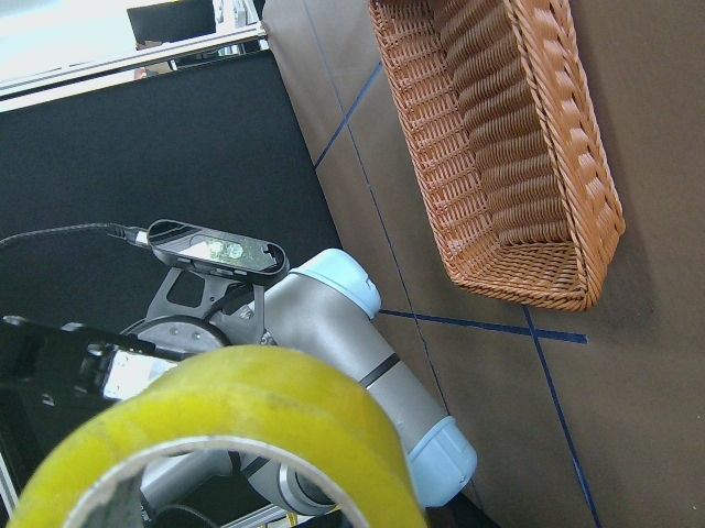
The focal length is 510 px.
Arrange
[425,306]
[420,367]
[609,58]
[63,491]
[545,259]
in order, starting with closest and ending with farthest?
[63,491], [609,58], [545,259], [425,306], [420,367]

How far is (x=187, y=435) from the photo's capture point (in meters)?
0.101

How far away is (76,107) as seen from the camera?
1271mm

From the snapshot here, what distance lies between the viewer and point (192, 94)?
1332 mm

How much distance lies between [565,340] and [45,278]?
1.205 m

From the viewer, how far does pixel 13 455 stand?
1.066m

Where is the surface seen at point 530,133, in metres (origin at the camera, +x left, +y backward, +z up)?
(-0.160, -0.462, 0.117)

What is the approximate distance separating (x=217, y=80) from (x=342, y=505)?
1.397m

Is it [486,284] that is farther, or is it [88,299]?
[88,299]

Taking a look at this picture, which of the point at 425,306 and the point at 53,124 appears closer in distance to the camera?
the point at 425,306

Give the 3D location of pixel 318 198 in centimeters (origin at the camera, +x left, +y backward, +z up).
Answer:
(9.6, -140.2, 17.6)

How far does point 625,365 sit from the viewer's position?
0.456 meters

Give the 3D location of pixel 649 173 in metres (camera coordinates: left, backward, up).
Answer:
(-0.211, -0.363, 0.064)

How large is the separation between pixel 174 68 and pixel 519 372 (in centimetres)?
114.9

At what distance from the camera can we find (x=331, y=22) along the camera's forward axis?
0.873 metres

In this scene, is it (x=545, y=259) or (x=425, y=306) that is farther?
(x=425, y=306)

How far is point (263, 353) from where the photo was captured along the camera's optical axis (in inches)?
4.95

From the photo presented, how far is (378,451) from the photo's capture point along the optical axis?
108 millimetres

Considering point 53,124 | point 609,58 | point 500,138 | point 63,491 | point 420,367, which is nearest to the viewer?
point 63,491

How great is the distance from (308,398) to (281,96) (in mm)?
1373

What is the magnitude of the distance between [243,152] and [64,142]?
1.436 feet

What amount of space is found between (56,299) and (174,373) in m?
1.324

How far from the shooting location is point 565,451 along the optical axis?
23.98 inches
